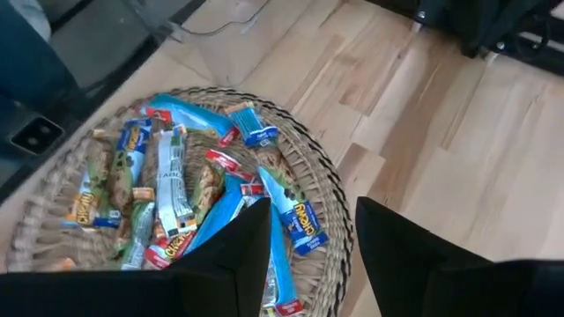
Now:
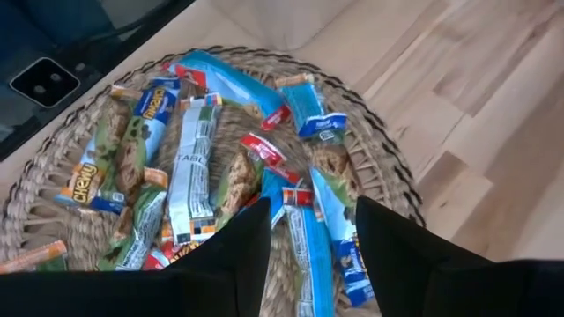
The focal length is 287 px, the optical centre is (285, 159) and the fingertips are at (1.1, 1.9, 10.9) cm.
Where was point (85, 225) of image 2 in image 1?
[88, 243]
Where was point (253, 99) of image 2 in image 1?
[210, 125]
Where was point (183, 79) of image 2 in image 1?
[153, 118]
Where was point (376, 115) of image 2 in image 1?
[302, 124]
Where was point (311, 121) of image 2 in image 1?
[253, 135]
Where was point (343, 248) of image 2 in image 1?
[288, 218]
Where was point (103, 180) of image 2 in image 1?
[99, 203]
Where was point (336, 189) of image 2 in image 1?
[277, 177]
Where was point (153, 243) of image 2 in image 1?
[149, 243]
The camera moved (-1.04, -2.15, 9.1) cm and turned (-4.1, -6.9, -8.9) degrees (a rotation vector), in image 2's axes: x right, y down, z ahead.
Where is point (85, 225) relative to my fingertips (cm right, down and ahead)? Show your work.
Same point in image 1: (88, 243)
Lens distortion: small
Without the rotation = (88, 243) rotated by (4.1, 6.9, 8.9) degrees = (129, 190)
Disparity in x = 129 - 85 = 44 px
Pixels from centre = 129 - 285 = -156 px
Depth = (focal length * move right - pixels from centre * move ahead) / disparity = (287 * (-1.04) - (-156) * 9.1) / 44 = (-298.48 - (-1419.6)) / 44 = 1121.12 / 44 = 25.5 cm
Right of the camera ≈ -18.0 cm
Down from the camera ≈ 6.0 cm
From the fingertips = (right, down, depth) - fingertips = (-18.0, 6.0, 25.5) - (1.1, 1.9, 10.9) = (-19.1, 4.1, 14.6) cm
Would the fingertips close on that exact spot? no
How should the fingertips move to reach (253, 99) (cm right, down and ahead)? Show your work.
Same point in image 1: (210, 125)
Lens distortion: small
Without the rotation = (210, 125) rotated by (4.1, 6.9, 8.9) degrees = (253, 97)
Disparity in y = 97 - 99 = -2 px, too small to triangulate
Estimated depth ≈ 25.3 cm
Right of the camera = (x - centre x) * depth / focal length = (253 - 285) * 25.3 / 287 = -2.8 cm
Down from the camera = (y - centre y) * depth / focal length = (99 - 159) * 25.3 / 287 = -5.3 cm
From the fingertips = (right, down, depth) - fingertips = (-2.8, -5.3, 25.3) - (1.1, 1.9, 10.9) = (-3.9, -7.2, 14.4) cm
Would the fingertips close on that exact spot? no
